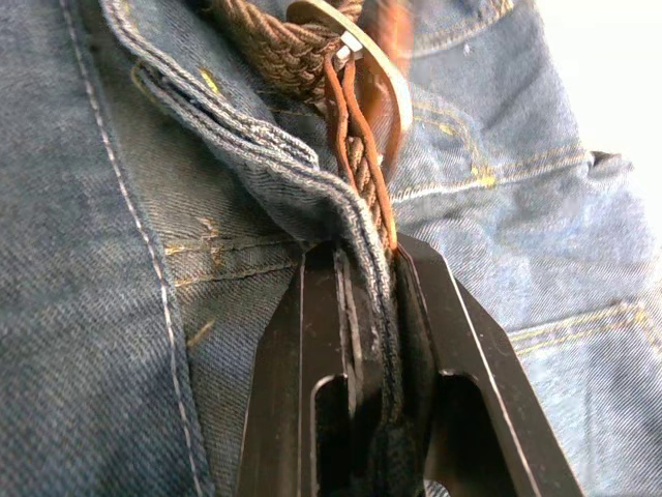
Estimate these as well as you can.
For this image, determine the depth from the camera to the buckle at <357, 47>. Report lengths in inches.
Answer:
3.7 inches
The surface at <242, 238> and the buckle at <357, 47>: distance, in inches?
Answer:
2.1 inches
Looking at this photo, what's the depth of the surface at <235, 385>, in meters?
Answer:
0.083 meters
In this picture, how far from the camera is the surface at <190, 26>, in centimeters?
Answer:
10.2 centimeters
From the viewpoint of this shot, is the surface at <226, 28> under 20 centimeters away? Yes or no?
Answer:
yes
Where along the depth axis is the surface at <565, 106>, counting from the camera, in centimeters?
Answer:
22.0 centimeters
